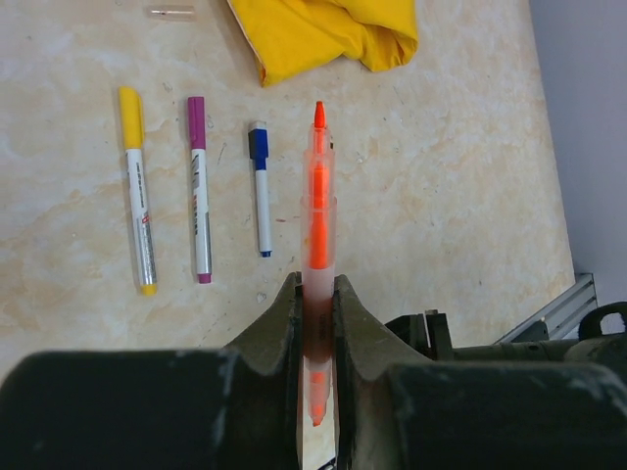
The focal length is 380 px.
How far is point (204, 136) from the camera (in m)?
0.285
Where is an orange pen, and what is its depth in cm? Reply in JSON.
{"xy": [318, 203], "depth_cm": 9.7}
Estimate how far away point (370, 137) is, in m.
0.398
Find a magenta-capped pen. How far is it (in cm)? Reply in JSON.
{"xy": [197, 102], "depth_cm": 28.2}
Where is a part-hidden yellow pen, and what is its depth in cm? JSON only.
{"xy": [131, 113], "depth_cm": 25.6}
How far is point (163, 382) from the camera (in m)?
0.034
